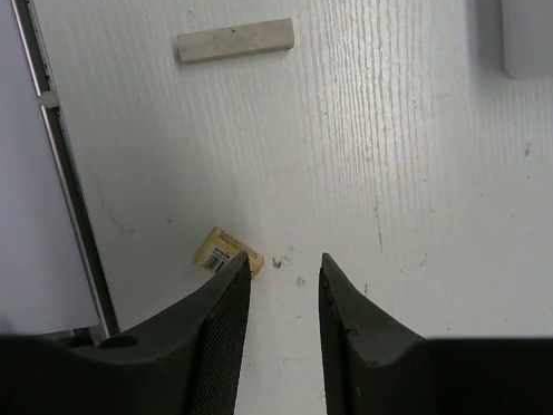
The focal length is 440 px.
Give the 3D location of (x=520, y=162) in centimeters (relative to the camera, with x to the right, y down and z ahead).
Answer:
(14.0, -2.6, 24.2)

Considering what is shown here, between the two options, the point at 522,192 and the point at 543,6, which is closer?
the point at 543,6

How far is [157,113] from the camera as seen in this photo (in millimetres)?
229

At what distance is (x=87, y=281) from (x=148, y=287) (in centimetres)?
3.3

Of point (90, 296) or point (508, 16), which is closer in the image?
point (508, 16)

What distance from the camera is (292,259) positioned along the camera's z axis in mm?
248

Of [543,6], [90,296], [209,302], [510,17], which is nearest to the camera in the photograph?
[209,302]

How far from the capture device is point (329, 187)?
24.1cm

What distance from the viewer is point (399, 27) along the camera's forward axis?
0.225 metres

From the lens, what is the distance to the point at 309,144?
0.773 feet

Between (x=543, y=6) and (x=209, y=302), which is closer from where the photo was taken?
(x=209, y=302)

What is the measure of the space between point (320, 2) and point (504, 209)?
15.5 cm

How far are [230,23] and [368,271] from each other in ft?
0.504

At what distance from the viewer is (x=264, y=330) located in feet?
0.843

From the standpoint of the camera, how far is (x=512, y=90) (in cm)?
23.4

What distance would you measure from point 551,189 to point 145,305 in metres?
0.245

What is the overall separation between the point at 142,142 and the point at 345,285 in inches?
6.17

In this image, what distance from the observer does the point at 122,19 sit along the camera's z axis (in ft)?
0.720

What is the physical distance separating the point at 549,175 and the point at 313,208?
139mm

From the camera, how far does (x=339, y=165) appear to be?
9.39 inches

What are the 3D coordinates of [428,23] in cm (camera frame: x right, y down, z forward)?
(8.0, -9.6, 22.5)

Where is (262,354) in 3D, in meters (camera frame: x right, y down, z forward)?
(-0.008, 0.088, 0.260)

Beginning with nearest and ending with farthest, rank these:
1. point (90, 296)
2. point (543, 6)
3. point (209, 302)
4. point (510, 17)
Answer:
1. point (209, 302)
2. point (543, 6)
3. point (510, 17)
4. point (90, 296)
